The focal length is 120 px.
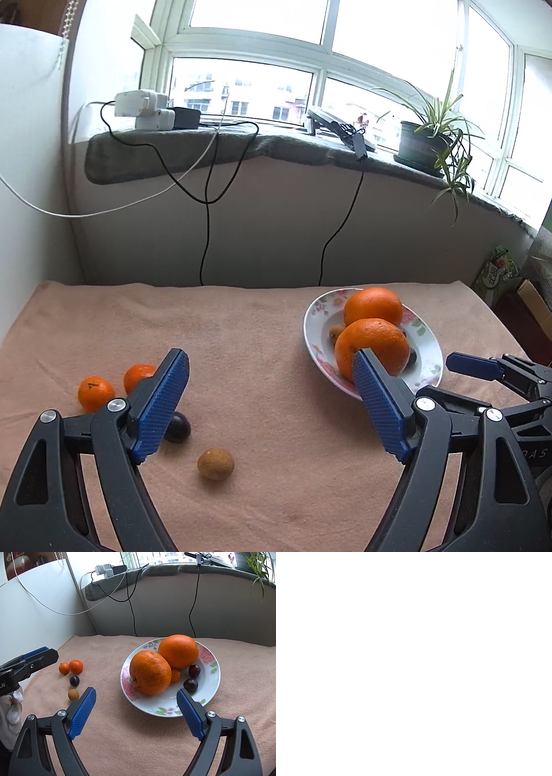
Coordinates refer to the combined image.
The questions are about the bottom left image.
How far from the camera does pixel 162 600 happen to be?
1.191 feet

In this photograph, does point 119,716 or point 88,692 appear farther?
point 119,716

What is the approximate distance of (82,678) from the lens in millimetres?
278

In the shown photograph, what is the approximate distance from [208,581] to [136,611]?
0.953 feet

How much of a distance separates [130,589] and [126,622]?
0.146 m

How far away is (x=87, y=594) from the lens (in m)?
0.440

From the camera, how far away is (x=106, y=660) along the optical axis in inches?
11.76

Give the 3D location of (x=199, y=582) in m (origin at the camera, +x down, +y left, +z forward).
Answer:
(-0.252, -0.196, 0.272)

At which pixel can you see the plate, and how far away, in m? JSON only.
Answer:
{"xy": [212, 690], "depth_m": 0.150}

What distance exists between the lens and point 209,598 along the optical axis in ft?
0.964

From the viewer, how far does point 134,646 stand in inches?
12.38

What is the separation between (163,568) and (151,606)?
153mm

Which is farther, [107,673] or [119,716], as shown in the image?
[107,673]

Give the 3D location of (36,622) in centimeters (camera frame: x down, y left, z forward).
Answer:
(-14.8, 38.1, 30.1)

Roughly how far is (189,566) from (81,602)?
0.507 meters

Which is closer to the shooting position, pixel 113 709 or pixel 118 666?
pixel 113 709

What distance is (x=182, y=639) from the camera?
18.9 cm

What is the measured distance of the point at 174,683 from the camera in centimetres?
20.5
